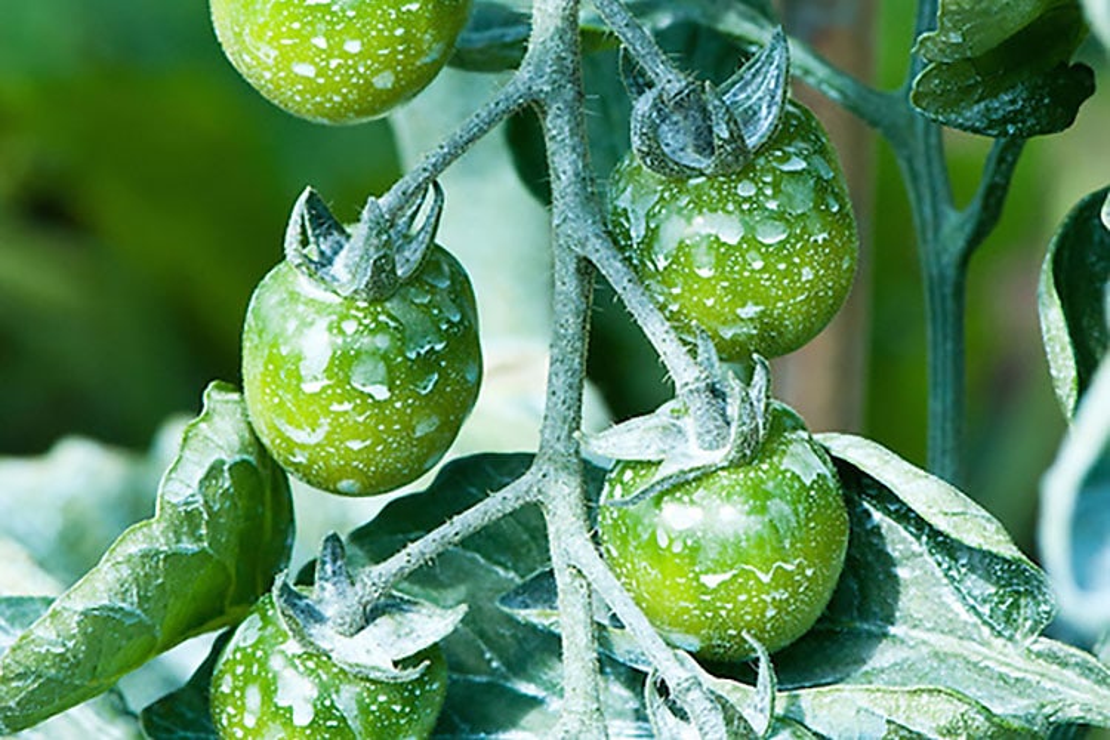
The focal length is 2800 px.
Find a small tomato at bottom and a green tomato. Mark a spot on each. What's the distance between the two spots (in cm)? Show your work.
Small tomato at bottom: pixel (731, 545), depth ≈ 29.1 cm
Green tomato: pixel (743, 241), depth ≈ 29.8 cm
Offset across the image ≈ 3.2 cm
Depth offset = 29.8 − 29.1 = 0.7 cm
Straight-line distance = √(offset across the image² + depth offset²) = √(3.2² + 0.7²) = 3.3 cm
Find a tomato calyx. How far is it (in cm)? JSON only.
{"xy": [360, 620], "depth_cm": 30.4}
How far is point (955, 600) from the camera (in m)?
0.308
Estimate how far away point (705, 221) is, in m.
0.298
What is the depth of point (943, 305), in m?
0.360
